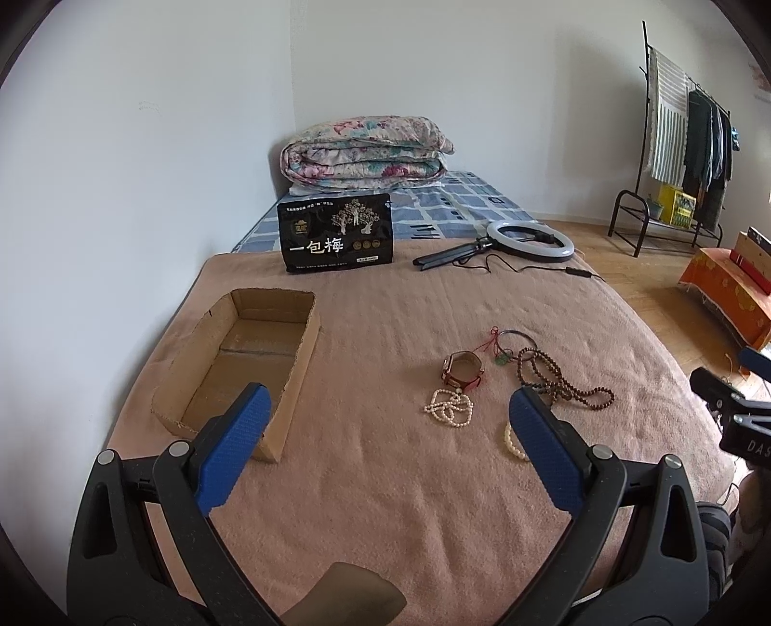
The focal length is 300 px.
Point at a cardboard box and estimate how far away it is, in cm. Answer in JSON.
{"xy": [258, 335], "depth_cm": 44.4}
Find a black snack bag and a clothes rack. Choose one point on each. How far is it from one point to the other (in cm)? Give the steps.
Black snack bag: at (325, 233), depth ≈ 58.8 cm
Clothes rack: at (635, 214), depth ≈ 140.0 cm
Difference in the image plane ≈ 185.0 cm
Depth difference = 140.0 - 58.8 = 81.2 cm
Total distance = sqrt(difference in the image plane^2 + depth difference^2) = sqrt(185.0^2 + 81.2^2) = 202.0 cm
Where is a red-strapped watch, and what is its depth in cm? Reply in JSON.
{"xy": [467, 377], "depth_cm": 38.0}
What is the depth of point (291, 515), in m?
0.23
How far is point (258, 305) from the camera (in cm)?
46.7
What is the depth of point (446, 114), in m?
1.43
